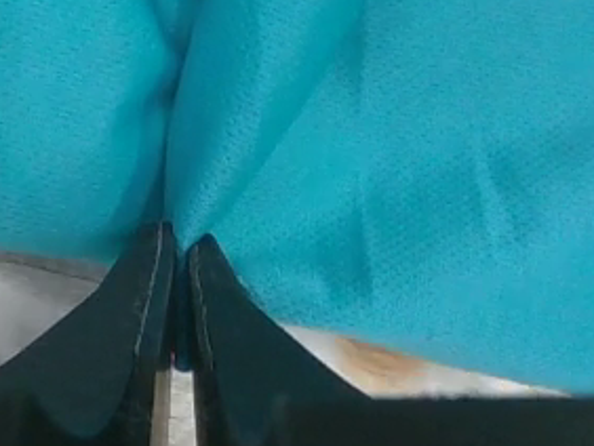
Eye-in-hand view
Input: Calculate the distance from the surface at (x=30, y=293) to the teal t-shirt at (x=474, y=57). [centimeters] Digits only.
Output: 9.7
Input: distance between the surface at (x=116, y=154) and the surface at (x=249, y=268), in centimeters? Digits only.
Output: 3.2
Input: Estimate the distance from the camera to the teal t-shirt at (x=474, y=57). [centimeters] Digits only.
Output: 16.4
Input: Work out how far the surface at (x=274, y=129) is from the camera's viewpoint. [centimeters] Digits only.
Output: 13.9
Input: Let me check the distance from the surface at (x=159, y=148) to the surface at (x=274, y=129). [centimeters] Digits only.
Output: 2.1
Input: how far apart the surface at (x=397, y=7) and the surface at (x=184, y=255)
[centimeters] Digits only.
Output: 6.5
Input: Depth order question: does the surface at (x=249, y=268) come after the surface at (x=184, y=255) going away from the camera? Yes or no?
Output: Yes.
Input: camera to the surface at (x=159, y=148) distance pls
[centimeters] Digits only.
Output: 14.2
